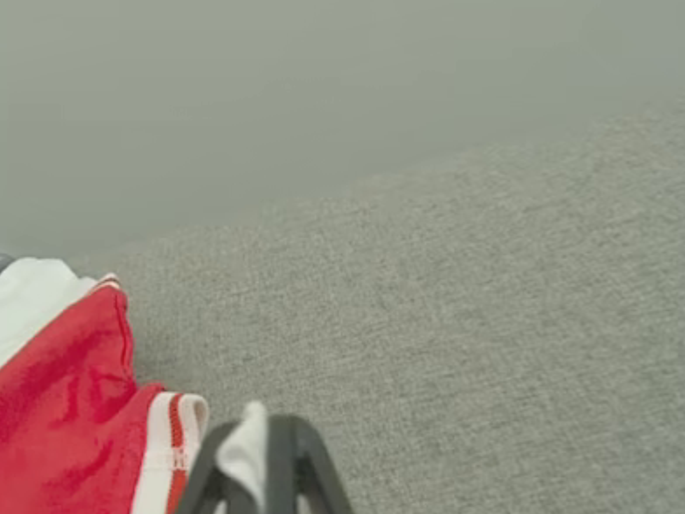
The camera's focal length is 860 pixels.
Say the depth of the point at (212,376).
About 0.239 metres
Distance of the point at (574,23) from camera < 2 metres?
Yes
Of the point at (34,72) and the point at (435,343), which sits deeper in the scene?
The point at (34,72)
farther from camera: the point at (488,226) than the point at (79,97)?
No
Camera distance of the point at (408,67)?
About 0.623 metres
